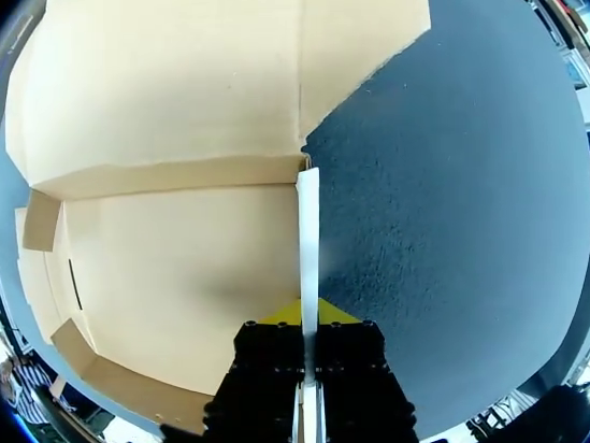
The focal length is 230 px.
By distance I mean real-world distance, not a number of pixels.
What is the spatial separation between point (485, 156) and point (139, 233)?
0.214 m

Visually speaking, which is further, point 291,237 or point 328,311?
point 291,237

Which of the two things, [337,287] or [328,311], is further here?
[337,287]

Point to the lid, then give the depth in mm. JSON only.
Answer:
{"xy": [171, 60], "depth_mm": 97}

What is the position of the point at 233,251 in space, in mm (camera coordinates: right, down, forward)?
(-30, 14, 108)

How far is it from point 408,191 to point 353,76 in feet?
0.217

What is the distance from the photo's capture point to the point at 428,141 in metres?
0.099

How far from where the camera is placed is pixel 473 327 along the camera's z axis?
10.8 centimetres

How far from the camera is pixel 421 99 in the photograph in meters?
0.096

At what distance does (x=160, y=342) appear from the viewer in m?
0.118

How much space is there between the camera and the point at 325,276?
0.105 metres

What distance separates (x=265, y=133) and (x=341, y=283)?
80mm

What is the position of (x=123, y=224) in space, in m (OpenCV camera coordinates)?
(-0.107, 0.002, 0.111)

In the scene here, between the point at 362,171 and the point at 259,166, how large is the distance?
0.048m

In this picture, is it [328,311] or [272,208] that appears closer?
[328,311]

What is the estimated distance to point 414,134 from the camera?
9.8 cm

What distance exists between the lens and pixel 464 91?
95 millimetres

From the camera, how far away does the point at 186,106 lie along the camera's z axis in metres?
0.100
